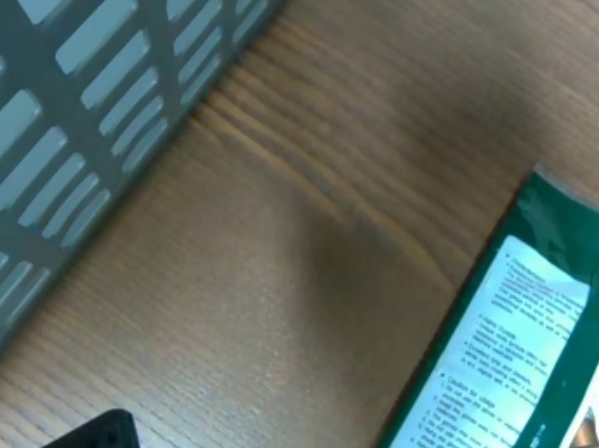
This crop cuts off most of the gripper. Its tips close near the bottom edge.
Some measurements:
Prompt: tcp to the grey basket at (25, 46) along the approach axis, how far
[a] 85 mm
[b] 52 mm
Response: b

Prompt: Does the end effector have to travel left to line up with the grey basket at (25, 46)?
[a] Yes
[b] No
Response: a

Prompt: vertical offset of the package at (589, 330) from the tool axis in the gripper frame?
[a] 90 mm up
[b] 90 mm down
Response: b

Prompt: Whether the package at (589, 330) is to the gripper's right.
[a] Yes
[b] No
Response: a

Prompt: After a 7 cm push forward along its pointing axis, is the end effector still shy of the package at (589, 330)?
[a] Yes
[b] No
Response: a

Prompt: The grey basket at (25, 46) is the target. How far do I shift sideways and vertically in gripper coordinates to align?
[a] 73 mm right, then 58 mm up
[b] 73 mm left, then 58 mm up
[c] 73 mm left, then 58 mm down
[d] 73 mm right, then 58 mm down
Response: b

